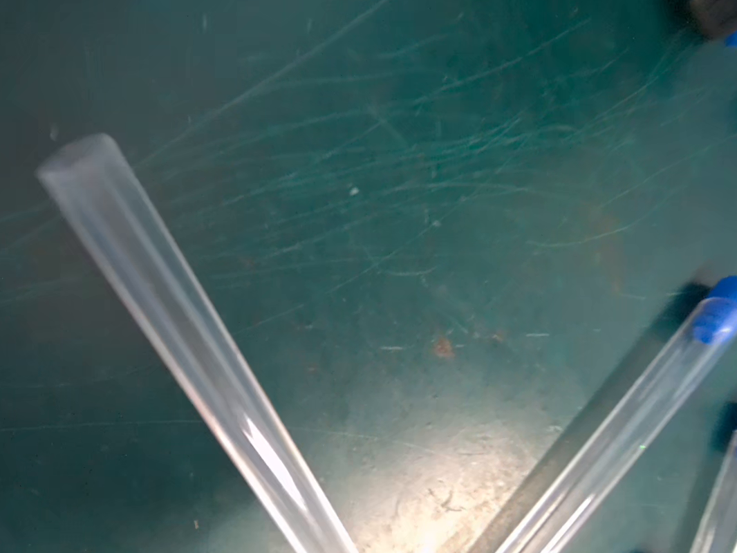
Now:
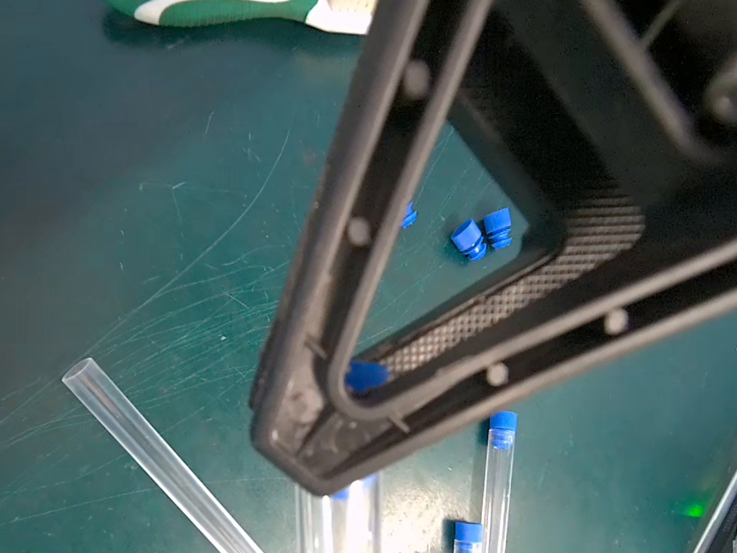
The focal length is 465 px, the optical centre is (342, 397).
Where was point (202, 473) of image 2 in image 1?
[285, 412]
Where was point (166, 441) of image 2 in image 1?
[236, 350]
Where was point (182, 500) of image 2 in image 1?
[249, 450]
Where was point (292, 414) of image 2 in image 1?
moved
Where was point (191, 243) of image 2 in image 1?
[326, 5]
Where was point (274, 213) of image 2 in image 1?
out of view
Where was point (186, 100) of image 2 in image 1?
out of view
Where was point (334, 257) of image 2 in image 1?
moved
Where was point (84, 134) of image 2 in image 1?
out of view
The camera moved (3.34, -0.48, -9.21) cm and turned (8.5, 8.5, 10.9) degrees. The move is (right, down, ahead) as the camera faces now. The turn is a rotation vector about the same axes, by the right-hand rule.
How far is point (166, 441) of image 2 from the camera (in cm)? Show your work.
In image 1: (236, 350)
Lens distortion: small
Without the rotation = (236, 350) rotated by (-8.5, -8.5, -10.9) degrees = (160, 447)
Shift in x = 160 − 166 = -6 px, too small to triangulate
Depth by eye ≈ 21.8 cm
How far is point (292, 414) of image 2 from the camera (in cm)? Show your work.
In image 1: it moved, so can't triangulate
Depth by eye ≈ 7.5 cm
